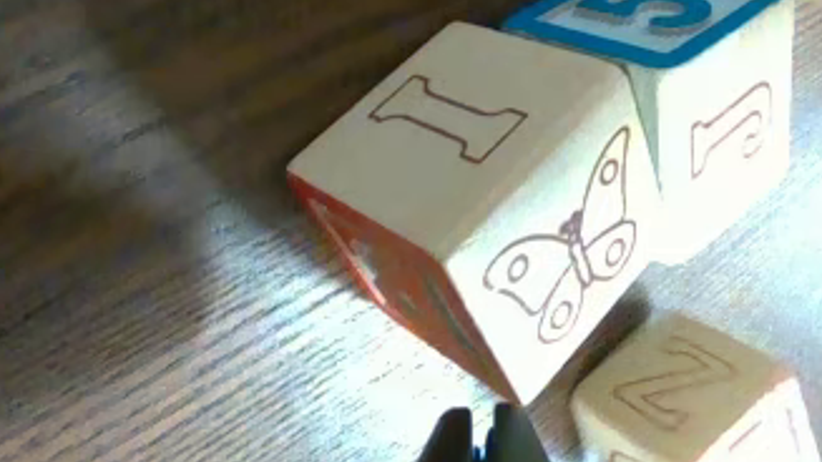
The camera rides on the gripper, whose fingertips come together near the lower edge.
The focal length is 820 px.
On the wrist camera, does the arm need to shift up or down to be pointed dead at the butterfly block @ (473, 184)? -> To aim directly at the butterfly block @ (473, 184), the end effector must shift, in its own camera frame, up.
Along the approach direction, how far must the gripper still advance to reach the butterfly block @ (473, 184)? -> Projected onto the approach axis, the distance from the fingertips to the butterfly block @ (473, 184) comes to 5 mm.
